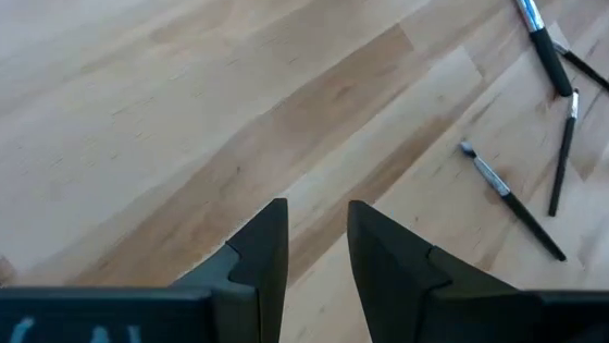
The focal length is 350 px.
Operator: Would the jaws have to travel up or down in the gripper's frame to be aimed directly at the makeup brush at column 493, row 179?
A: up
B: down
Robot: B
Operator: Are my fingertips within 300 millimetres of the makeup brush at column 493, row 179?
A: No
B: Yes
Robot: B
